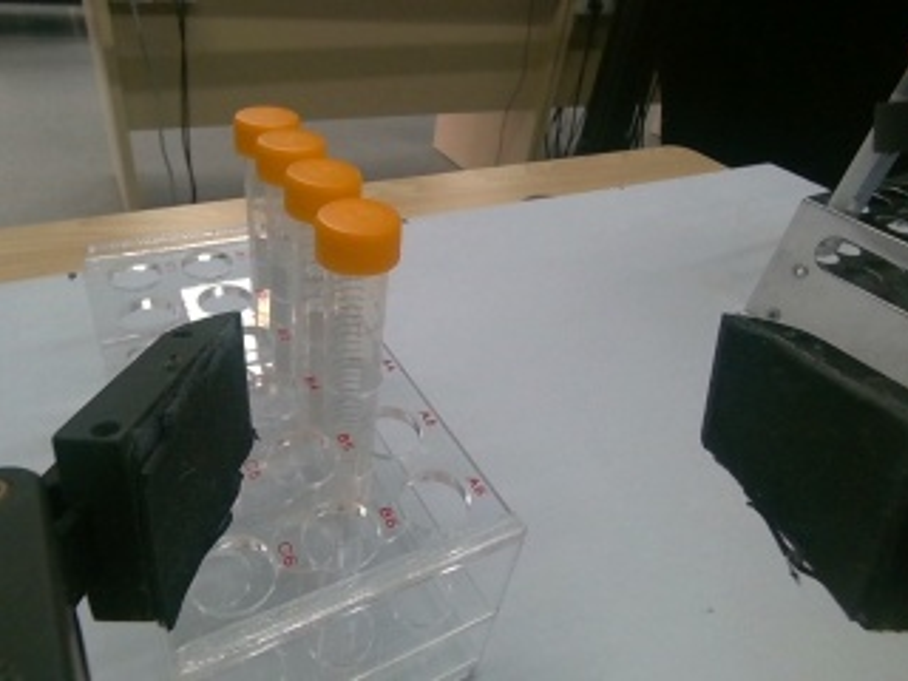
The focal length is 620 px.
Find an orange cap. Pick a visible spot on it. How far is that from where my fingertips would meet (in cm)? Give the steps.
Where the fingertips would meet: pixel (469, 375), depth ≈ 11.2 cm
Orange cap: pixel (324, 180), depth ≈ 15.9 cm
Ahead = object depth - fingertip depth = 15.9 - 11.2 = 4.7 cm
Right of the fingertips ≈ -3.3 cm
Down from the fingertips ≈ -4.8 cm
Distance = sqrt(ahead^2 + right^2 + down^2) = sqrt(4.7^2 + (-3.3)^2 + (-4.8)^2) = 7.5 cm
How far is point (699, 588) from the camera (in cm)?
21.4
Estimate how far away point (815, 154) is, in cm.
109.8
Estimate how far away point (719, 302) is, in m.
0.37
